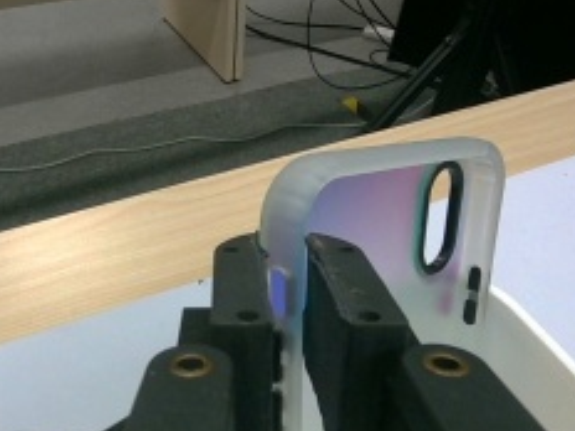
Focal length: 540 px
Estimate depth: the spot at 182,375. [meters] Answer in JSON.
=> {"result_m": 0.067}
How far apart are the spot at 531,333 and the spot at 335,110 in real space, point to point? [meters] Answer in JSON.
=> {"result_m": 1.590}
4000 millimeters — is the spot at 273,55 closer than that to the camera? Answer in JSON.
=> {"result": true}
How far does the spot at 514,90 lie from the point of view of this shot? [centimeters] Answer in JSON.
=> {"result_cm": 143.2}
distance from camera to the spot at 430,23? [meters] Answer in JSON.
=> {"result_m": 1.471}
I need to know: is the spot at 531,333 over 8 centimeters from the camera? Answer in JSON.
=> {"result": true}
